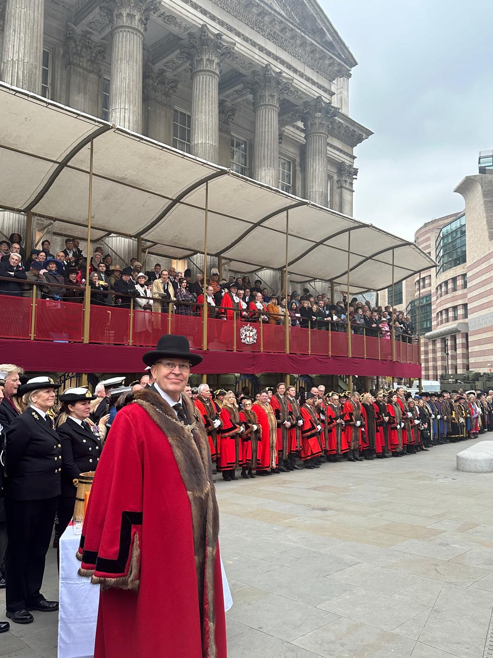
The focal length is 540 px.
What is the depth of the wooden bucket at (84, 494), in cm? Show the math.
Opposite edges: (86, 472), (76, 522)
Actual size ≈ 40.7 cm
Size in pixels = √((86 - 76)² + (522 - 472)²) = 51 px
Depth = focal length × actual size / size in pixels = 540 × 40.7 / 51 = 430.9 cm
